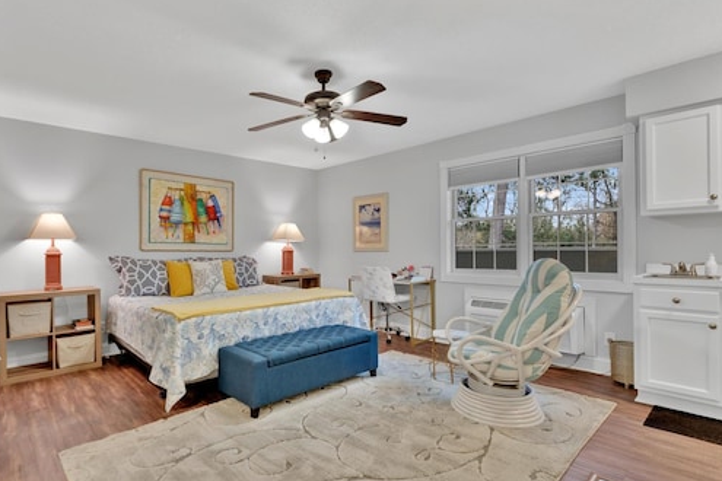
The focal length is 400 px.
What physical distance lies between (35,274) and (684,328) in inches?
222

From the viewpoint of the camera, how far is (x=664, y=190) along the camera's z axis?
11.0 ft

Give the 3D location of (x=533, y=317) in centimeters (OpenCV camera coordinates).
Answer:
(119, 54, 295)

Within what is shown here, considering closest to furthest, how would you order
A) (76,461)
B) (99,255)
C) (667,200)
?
(76,461) → (667,200) → (99,255)

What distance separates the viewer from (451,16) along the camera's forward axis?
2.40m

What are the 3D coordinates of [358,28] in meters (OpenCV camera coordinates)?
(-0.03, -1.28, 2.45)

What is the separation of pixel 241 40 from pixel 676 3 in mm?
2492

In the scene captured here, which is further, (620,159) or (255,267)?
(255,267)

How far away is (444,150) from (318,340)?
2.94 metres

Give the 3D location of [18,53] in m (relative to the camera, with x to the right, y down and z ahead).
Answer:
(-2.29, -1.25, 2.46)

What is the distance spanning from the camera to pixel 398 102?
146 inches

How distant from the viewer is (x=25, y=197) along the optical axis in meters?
3.70

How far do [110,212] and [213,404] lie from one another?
2708mm

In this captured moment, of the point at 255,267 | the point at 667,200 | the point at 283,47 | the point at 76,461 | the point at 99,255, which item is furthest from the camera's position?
the point at 255,267

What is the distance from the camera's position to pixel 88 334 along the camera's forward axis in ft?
12.1

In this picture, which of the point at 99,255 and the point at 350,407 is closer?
the point at 350,407

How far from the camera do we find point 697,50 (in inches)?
119

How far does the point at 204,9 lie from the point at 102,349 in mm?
3623

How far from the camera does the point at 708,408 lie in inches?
120

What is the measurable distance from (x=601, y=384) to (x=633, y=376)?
0.80 ft

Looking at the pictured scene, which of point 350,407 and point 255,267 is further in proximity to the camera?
point 255,267

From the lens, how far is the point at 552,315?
9.40 feet

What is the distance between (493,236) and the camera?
15.4ft
